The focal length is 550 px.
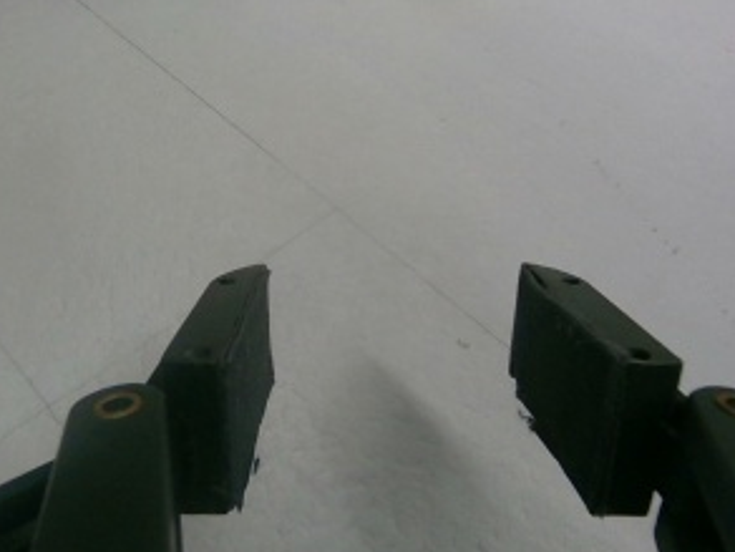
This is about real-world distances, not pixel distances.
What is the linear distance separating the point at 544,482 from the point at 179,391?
0.309 ft

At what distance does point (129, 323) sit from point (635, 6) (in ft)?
0.912

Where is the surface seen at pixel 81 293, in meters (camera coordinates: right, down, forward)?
(-0.073, 0.005, 0.137)

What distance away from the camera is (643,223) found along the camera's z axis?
0.602 ft

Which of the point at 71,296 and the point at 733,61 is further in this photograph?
the point at 733,61

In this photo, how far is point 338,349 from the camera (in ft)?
0.458

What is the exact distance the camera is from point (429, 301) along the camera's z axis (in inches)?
6.00

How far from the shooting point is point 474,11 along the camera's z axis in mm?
247

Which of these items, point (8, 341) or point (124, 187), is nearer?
point (8, 341)

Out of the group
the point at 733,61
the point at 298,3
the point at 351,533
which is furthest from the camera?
the point at 733,61

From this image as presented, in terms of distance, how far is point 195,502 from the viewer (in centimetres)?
7.2

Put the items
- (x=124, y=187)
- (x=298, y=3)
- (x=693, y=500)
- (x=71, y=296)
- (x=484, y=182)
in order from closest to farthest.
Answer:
(x=693, y=500) → (x=71, y=296) → (x=124, y=187) → (x=484, y=182) → (x=298, y=3)

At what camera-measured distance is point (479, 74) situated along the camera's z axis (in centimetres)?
21.9

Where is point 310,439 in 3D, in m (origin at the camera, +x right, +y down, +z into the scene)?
(-0.013, 0.037, 0.125)

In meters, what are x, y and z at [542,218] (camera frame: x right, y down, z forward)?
(0.056, -0.019, 0.178)

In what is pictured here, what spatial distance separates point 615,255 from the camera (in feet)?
0.568

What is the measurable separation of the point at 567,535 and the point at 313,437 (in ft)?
0.197

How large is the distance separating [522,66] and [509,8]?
0.046m

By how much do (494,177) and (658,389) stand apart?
0.125 m

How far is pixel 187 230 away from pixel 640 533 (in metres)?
0.135

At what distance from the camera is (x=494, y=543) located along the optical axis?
119mm

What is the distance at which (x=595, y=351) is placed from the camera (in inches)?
2.93
